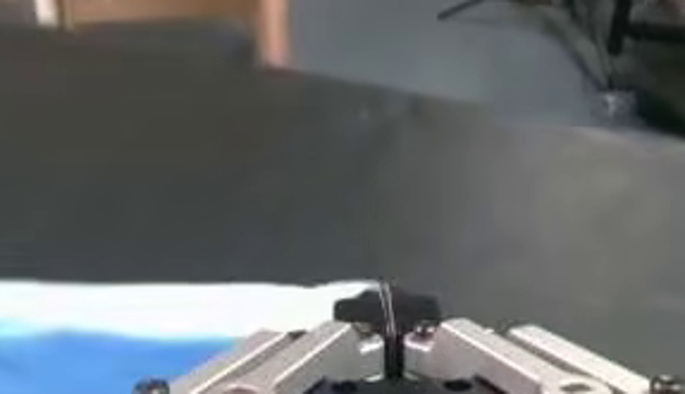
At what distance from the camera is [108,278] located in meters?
0.370

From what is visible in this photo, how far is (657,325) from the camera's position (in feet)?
1.193

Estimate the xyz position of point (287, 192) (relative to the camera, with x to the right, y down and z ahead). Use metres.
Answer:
(-0.029, -0.003, 0.424)

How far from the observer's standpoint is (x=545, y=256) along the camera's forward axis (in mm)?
395

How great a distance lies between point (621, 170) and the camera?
45.2 cm

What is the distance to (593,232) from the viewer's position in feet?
1.342

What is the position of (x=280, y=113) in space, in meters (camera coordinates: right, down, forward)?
(-0.038, -0.052, 0.480)

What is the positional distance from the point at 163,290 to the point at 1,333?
0.226 feet

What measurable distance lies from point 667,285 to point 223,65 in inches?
11.88

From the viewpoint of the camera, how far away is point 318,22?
7.674 ft

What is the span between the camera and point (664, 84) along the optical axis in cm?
206.6

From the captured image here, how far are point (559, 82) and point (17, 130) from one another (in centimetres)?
186.5

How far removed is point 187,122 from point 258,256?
12.2 cm

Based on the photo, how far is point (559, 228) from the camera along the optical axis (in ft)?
1.349

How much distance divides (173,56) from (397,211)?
20.9cm

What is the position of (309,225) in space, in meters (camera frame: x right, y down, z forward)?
(-0.017, 0.014, 0.405)

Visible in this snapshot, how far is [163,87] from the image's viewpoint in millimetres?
498
